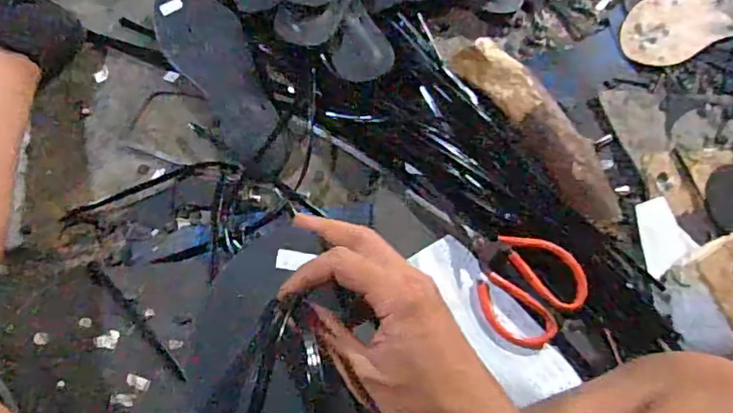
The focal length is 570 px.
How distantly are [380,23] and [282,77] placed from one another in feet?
0.413

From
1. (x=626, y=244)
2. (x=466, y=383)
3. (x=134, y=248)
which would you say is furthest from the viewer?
(x=626, y=244)

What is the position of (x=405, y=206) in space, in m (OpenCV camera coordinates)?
(0.042, 0.001, 0.648)

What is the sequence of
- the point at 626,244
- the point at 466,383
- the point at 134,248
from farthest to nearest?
the point at 626,244 → the point at 134,248 → the point at 466,383

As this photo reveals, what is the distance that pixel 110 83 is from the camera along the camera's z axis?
0.635 meters

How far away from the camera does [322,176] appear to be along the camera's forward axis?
651mm

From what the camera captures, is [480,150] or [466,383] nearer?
[466,383]

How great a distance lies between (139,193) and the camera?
0.615 meters

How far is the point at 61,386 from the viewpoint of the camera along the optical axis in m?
0.533

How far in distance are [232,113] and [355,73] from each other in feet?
0.478

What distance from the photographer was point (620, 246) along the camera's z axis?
0.640 metres

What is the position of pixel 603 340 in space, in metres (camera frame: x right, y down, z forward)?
(0.247, 0.141, 0.618)

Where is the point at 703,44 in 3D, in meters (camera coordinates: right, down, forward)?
(0.423, -0.203, 0.768)

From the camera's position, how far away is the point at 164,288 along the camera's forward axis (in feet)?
1.932

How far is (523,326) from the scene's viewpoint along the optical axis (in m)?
0.622

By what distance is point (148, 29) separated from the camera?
25.87 inches

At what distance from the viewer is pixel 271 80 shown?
0.645 metres

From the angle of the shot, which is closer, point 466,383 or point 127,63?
point 466,383

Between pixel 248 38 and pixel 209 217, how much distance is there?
21.1cm

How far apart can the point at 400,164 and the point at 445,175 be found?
5.2 cm

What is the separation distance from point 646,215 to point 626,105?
14.0cm

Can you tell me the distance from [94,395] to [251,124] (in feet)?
1.073
